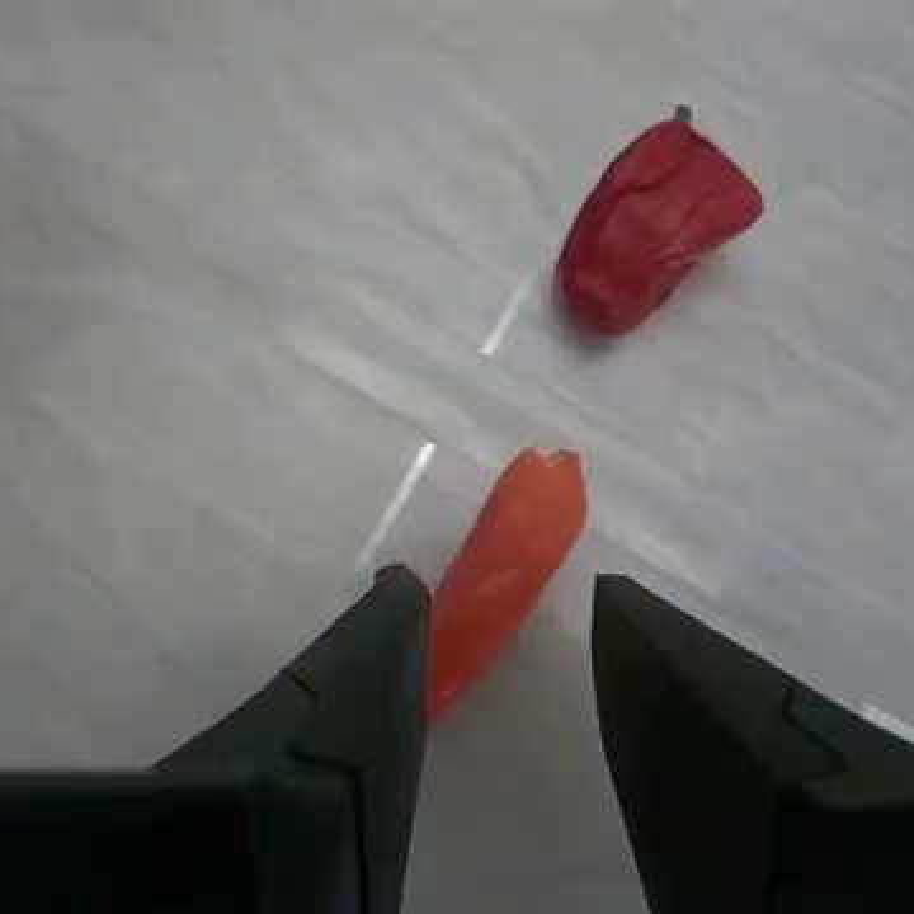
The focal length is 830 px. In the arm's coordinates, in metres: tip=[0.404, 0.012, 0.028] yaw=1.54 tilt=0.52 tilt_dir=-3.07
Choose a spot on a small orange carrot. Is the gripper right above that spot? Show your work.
Small orange carrot: pixel (514, 536)
Spot straight below the gripper: (514, 601)
Error right in the picture ≈ 0.000 m
Error up in the picture ≈ 0.010 m
Picture right, in the arm's axes = (cos(yaw), sin(yaw)) = (cos(1.54), sin(1.54)) = (0.031, 1.000)
Picture up, in the arm's axes = (-sin(yaw), cos(yaw)) = (-1.000, 0.031)
Move = error right × picture right + error up × picture up = 0.000 × (0.031, 1.000) + 0.010 × (-1.000, 0.031) = (-0.010, 0.000) m
New position = tip + move = (0.404, 0.012) + (-0.010, 0.000) = (0.394, 0.012) m
Length of the move = √((-0.010)² + 0.000²) = 0.010 m
Lined up (within 0.02 m)? 0.010 < 0.02, so yes
